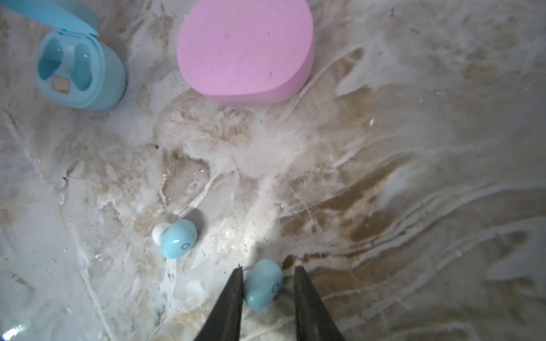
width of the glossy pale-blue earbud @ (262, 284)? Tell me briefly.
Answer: Around 1.6 cm, I'd say.
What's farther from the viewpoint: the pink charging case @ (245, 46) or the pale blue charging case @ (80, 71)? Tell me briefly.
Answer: The pale blue charging case, by depth.
